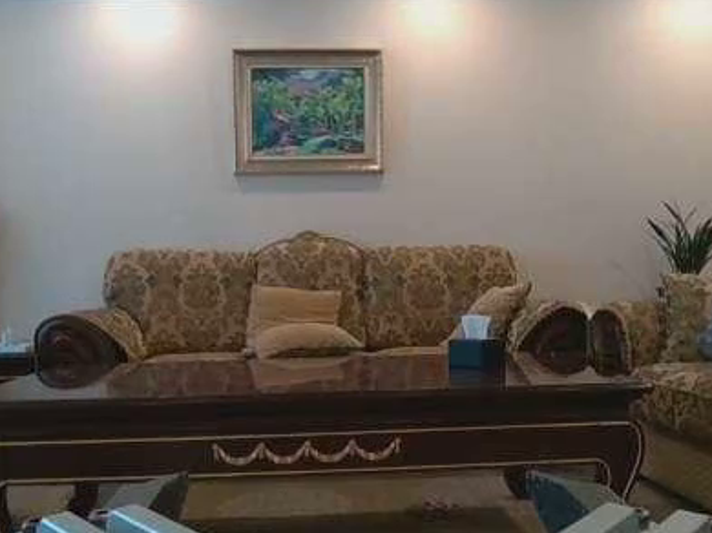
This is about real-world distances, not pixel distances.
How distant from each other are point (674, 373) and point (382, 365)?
981 millimetres

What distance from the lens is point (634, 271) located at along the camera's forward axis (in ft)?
13.142

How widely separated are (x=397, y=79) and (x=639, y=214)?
152.4 centimetres

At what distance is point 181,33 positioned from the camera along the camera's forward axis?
3840mm

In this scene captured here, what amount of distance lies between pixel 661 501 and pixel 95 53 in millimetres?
3374

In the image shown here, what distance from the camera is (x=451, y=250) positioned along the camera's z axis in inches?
143.59

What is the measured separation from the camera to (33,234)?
371.5cm

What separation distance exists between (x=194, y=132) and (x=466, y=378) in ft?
8.141

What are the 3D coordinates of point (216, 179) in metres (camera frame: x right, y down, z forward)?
(-0.746, -0.458, 3.823)

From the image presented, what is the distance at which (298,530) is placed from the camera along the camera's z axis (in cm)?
217.6

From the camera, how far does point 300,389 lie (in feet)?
5.683

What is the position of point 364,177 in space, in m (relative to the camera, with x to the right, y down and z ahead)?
(0.040, -0.470, 3.897)

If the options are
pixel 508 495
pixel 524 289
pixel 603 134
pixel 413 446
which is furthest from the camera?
pixel 603 134

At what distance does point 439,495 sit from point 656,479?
756mm

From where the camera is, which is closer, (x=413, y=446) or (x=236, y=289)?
(x=413, y=446)

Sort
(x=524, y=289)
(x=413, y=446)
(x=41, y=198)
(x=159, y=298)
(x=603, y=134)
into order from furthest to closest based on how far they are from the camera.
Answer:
(x=603, y=134) → (x=41, y=198) → (x=159, y=298) → (x=524, y=289) → (x=413, y=446)

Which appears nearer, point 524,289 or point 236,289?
point 524,289

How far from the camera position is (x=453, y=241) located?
3924 millimetres

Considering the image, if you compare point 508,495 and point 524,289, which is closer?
point 508,495

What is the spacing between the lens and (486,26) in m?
3.991

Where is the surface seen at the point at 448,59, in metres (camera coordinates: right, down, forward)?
(0.491, -1.109, 3.963)

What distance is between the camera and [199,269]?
3518 millimetres

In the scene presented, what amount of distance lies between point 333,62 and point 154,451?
2719 millimetres
